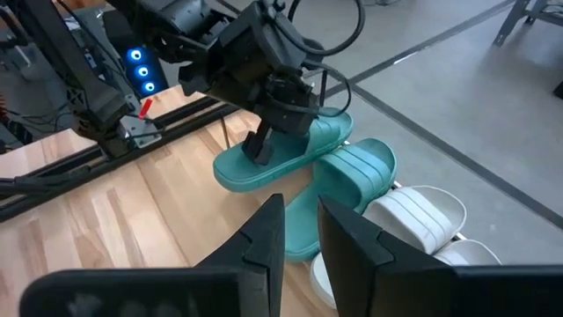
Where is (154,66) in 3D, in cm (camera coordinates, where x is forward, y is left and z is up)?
(184.7, 82.0, 58.4)

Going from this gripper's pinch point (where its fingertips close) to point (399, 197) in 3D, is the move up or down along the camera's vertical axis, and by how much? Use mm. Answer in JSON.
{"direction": "down", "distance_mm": 40}

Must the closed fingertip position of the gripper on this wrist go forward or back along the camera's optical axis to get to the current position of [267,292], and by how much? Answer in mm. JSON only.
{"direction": "back", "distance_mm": 46}

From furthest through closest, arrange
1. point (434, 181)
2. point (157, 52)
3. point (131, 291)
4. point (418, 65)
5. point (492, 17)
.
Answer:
point (492, 17) > point (418, 65) > point (434, 181) > point (157, 52) > point (131, 291)

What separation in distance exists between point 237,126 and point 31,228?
426 millimetres

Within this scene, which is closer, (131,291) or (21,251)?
(131,291)

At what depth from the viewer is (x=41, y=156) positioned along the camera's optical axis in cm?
60.9

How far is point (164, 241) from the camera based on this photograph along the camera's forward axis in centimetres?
48.4

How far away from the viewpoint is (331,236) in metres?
0.085

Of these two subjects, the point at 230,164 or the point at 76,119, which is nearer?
the point at 230,164

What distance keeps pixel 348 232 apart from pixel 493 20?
3735 mm

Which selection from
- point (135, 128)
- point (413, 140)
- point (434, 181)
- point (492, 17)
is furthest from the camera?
point (492, 17)

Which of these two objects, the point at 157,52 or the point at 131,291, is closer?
the point at 131,291

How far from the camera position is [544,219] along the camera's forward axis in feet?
4.795

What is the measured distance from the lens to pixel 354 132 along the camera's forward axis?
1.913 meters

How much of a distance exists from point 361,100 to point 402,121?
0.337 meters

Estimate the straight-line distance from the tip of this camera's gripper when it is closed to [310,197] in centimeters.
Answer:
34.5

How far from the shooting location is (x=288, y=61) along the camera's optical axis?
28.9 centimetres

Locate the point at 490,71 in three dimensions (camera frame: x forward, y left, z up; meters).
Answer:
(2.294, -1.692, 0.687)

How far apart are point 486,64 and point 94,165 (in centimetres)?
285.7

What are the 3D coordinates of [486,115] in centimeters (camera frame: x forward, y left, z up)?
(196.9, -142.0, 28.4)

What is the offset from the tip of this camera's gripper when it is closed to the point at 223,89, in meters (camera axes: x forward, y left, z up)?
(0.231, 0.078, 0.098)

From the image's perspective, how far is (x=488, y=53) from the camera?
8.090 feet

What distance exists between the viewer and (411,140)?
185.1cm

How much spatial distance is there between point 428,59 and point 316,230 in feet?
8.362

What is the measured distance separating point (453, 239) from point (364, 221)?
0.422 meters

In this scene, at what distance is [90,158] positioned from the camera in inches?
23.26
